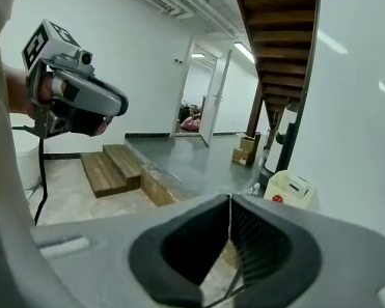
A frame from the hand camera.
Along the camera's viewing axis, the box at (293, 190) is 14.6 in out.
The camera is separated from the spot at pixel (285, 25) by 50.9 in.
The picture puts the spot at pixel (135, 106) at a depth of 99.4 in.
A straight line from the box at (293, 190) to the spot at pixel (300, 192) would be 0.8 in long.
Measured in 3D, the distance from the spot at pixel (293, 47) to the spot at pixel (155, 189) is 99.9 in.
